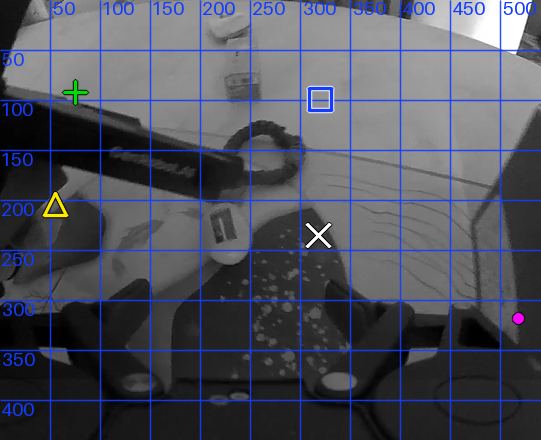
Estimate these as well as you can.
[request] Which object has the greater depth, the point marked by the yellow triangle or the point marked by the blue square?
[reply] the point marked by the blue square
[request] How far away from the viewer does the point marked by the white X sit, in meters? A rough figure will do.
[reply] 0.22 metres
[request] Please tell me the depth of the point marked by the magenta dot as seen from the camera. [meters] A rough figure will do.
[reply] 0.13 metres
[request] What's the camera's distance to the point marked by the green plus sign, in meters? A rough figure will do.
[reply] 0.34 metres
